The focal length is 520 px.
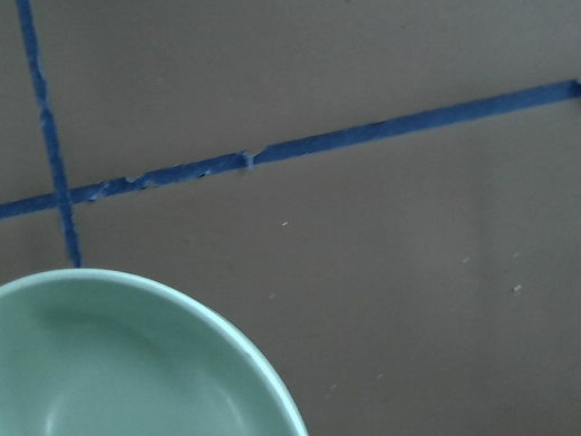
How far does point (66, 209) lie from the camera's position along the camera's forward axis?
1.068ft

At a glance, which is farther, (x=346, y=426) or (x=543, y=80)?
(x=346, y=426)

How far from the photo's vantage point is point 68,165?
32.3 cm

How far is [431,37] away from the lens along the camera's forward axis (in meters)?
0.277

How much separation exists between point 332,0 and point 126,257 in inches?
7.67

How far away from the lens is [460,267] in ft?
0.922

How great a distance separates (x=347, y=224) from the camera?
292 millimetres

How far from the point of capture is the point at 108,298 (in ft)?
0.601

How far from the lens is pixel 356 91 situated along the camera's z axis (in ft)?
0.940

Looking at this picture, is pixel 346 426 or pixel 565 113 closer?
pixel 565 113

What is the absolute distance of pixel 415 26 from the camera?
279 millimetres

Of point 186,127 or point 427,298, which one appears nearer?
point 427,298

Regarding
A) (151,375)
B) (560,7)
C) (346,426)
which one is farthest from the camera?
(346,426)

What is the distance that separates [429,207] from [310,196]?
6.6cm

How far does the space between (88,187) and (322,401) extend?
0.194m

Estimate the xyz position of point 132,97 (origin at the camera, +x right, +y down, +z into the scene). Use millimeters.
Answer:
(-97, -74, 312)

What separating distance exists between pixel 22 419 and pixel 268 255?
15.3 cm

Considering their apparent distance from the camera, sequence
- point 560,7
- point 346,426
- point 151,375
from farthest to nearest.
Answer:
1. point 346,426
2. point 560,7
3. point 151,375

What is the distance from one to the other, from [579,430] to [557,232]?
10.5 centimetres

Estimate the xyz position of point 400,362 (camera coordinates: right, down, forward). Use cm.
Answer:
(6.2, 8.1, 29.1)

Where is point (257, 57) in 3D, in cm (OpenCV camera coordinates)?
(-1.9, -9.3, 29.6)

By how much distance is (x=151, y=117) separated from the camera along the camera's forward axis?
310 millimetres

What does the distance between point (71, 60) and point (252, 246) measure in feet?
0.537
